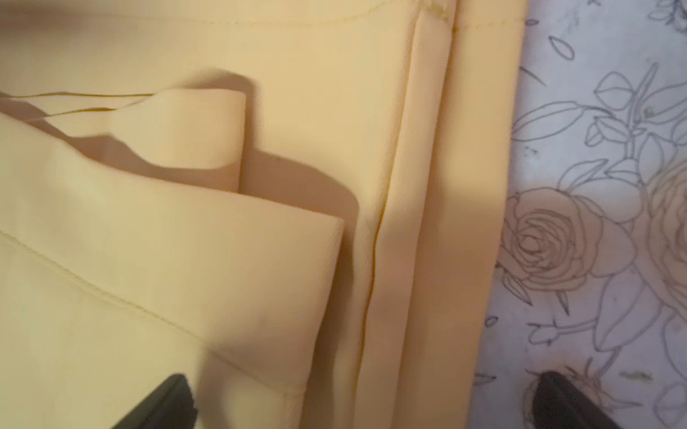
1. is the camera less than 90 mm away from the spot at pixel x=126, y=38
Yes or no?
no
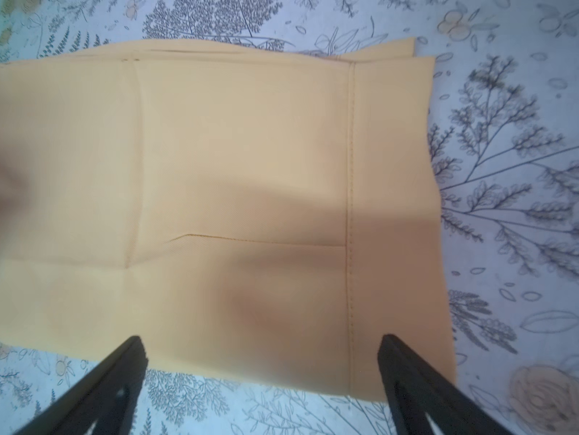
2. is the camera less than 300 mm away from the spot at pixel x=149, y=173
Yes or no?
yes
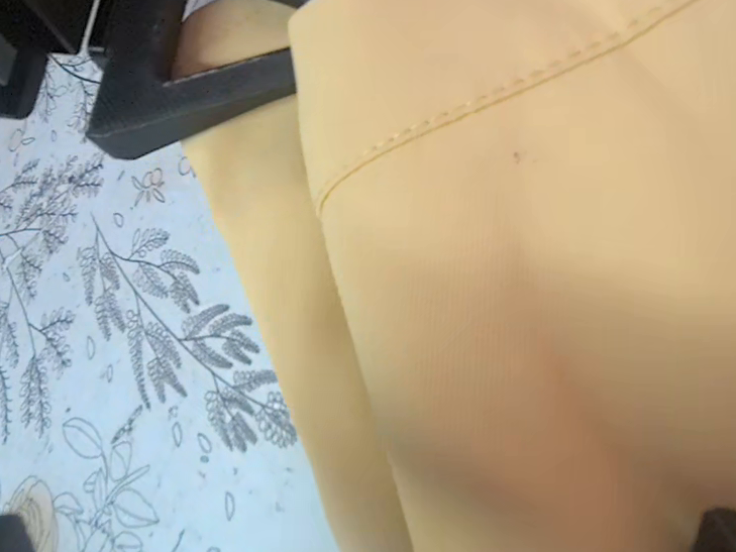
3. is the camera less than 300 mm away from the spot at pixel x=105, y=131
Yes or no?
yes
